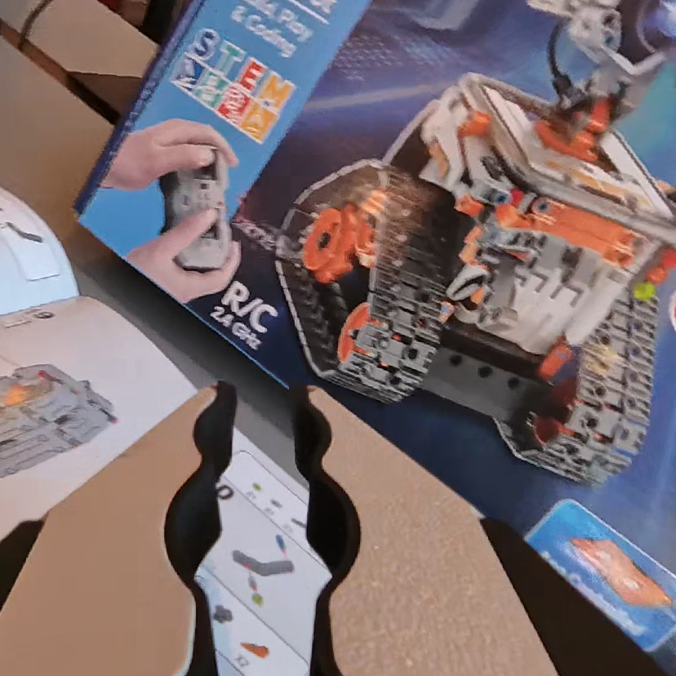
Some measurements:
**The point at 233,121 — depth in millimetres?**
Measured from the camera, the point at 233,121 is 264 mm away.

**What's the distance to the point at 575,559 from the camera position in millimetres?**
The point at 575,559 lies at roughly 221 mm from the camera.

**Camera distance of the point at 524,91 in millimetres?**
From where the picture was taken, the point at 524,91 is about 240 mm away.

